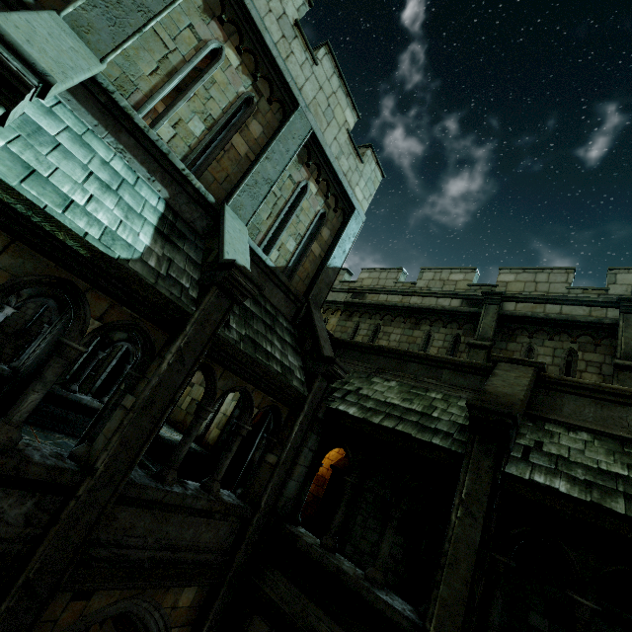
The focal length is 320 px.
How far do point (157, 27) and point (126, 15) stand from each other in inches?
26.4

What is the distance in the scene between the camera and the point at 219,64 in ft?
20.1

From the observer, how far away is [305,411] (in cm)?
671

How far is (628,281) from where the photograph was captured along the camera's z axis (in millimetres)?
9320

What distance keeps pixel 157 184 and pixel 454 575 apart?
7.52m

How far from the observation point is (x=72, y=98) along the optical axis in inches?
177

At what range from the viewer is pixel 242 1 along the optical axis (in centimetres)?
615

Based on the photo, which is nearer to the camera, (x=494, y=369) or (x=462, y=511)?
(x=462, y=511)

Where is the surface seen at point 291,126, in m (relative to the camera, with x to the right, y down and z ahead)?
(-0.57, -4.42, 7.39)

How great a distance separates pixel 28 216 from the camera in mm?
3225

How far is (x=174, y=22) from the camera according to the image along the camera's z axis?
5.46 m

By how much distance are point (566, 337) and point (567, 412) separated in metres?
4.71

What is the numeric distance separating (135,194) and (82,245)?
1593 millimetres

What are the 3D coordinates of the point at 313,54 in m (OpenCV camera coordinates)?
(-0.06, -6.35, 7.68)

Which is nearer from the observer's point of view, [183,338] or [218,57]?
[183,338]

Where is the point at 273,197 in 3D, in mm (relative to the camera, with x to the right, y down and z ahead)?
(-1018, -2798, 7492)

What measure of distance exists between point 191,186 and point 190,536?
19.8ft

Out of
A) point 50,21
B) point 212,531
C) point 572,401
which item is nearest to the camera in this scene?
point 50,21

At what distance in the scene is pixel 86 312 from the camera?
152 inches

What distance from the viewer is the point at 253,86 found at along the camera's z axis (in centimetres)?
679

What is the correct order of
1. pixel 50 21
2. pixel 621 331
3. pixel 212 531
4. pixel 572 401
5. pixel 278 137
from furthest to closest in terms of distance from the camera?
pixel 621 331
pixel 278 137
pixel 572 401
pixel 212 531
pixel 50 21

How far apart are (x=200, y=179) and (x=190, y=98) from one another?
1.39 meters

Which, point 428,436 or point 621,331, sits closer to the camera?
point 428,436
